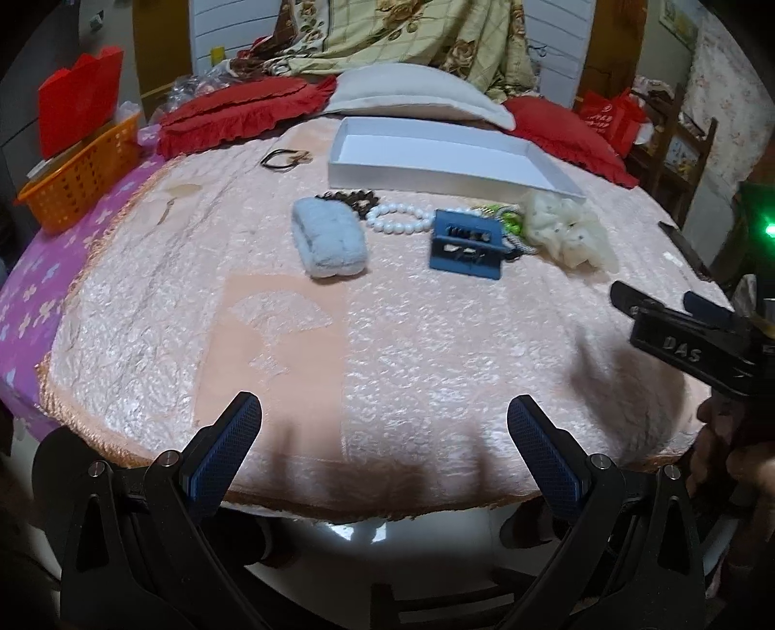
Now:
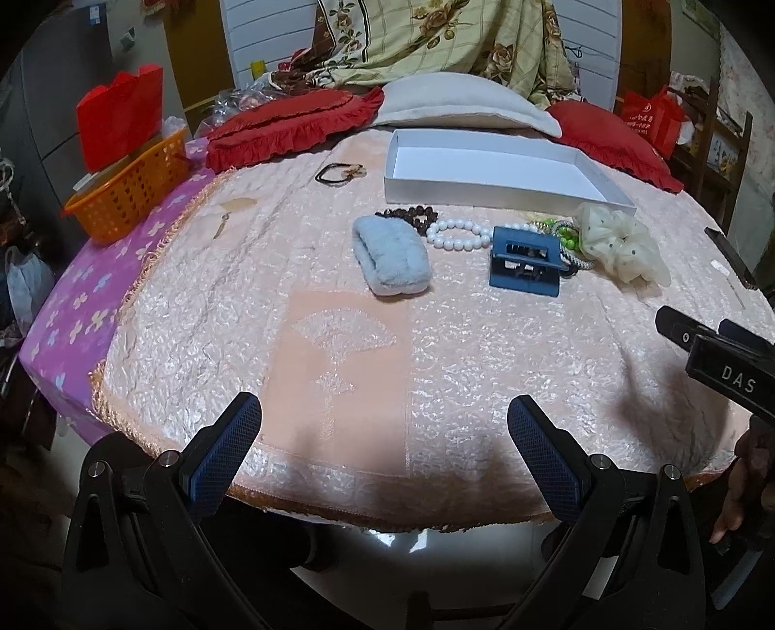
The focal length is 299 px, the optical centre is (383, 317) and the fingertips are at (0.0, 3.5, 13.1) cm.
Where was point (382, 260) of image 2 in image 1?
[318, 241]
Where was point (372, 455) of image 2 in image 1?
[307, 439]
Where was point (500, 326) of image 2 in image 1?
[438, 308]
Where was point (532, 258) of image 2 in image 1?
[473, 241]
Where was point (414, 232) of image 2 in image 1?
[353, 215]
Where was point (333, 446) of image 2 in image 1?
[269, 430]
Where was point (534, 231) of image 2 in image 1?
[476, 215]
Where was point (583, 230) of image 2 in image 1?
[529, 216]
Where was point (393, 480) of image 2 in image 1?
[330, 465]
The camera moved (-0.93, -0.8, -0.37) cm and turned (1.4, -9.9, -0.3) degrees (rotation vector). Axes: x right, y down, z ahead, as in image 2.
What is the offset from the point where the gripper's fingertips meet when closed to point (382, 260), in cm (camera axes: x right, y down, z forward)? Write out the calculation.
In image 1: (318, 241)
Lens distortion: too large to triangulate
Depth ~ 21.3 cm
Right of the camera = (x - centre x) * depth / focal length = (382 - 383) * 21.3 / 299 = -0.1 cm
Down from the camera = (y - centre y) * depth / focal length = (260 - 317) * 21.3 / 299 = -4.1 cm
From the fingertips = (right, down, depth) - fingertips = (-0.1, -4.1, 21.3) - (0.0, 3.5, 13.1) = (-0.1, -7.6, 8.2) cm
Between the fingers? no
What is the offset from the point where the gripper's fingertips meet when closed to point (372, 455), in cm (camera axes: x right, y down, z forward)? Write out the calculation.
In image 1: (307, 439)
Lens distortion: too large to triangulate
Depth ~ 15.7 cm
Right of the camera ~ -0.6 cm
Down from the camera ~ 7.8 cm
From the fingertips = (right, down, depth) - fingertips = (-0.6, 7.8, 15.7) - (0.0, 3.5, 13.1) = (-0.6, 4.3, 2.6) cm
Between the fingers? no
